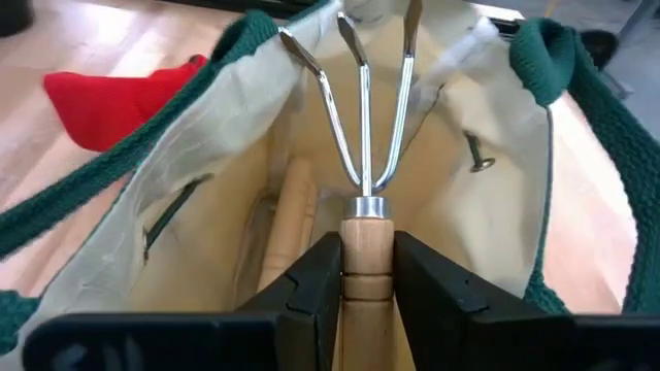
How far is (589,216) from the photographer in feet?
0.938

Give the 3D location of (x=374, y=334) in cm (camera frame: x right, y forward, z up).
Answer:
(1.2, 9.1, -4.0)

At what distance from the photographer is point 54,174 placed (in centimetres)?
23.0

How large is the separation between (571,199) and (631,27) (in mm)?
2633

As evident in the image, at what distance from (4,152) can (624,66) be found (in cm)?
351.1

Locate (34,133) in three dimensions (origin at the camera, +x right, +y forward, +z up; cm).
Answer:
(-22.4, 25.0, 4.1)

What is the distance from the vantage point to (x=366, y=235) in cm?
9.6

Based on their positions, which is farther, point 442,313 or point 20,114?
point 20,114

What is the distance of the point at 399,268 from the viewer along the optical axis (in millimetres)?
93

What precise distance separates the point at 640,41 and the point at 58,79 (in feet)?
13.627

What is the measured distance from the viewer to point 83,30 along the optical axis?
34.7 centimetres

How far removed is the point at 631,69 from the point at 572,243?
3.242 metres

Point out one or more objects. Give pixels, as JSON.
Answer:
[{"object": "gardening bag", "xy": [433, 196]}]

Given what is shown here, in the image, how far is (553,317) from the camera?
0.038 metres

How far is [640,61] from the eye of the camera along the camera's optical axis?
2649mm

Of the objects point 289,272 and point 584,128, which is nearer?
point 289,272

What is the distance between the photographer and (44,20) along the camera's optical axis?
34.7 cm
